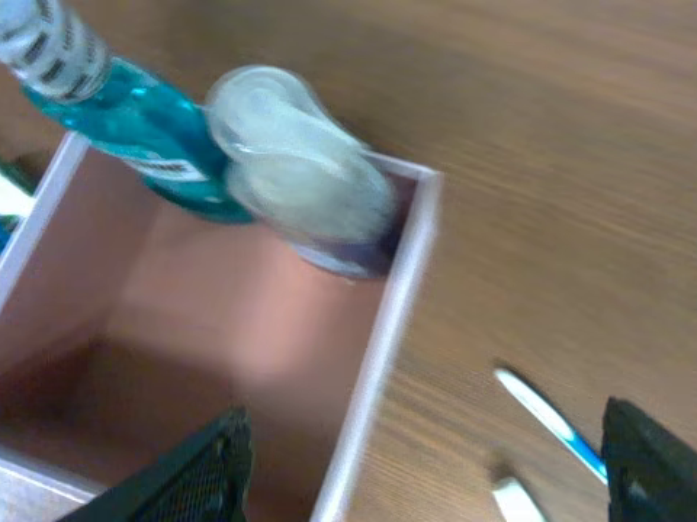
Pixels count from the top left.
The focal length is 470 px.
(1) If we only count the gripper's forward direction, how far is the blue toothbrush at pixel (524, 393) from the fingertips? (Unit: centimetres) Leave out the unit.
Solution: 15.9
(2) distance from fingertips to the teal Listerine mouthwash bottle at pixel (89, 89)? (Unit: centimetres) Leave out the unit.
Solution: 18.9
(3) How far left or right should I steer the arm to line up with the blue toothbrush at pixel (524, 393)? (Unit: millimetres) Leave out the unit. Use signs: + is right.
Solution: 70
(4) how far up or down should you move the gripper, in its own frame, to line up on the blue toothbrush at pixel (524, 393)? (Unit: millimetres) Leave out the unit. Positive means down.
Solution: 125
